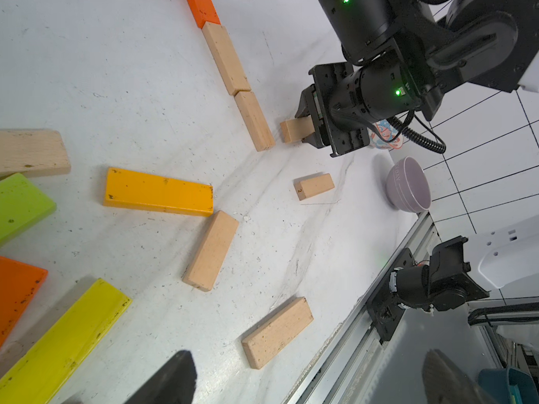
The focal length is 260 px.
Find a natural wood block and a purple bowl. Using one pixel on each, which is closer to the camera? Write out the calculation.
Natural wood block: pixel (294, 131), depth ≈ 38.6 cm
Purple bowl: pixel (407, 185), depth ≈ 51.6 cm
Compare the depths: 38.6 < 51.6
Answer: natural wood block
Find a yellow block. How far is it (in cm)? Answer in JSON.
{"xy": [50, 359], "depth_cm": 16.8}
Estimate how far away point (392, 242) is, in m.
0.543
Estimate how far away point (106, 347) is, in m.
0.198
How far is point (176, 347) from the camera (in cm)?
22.9
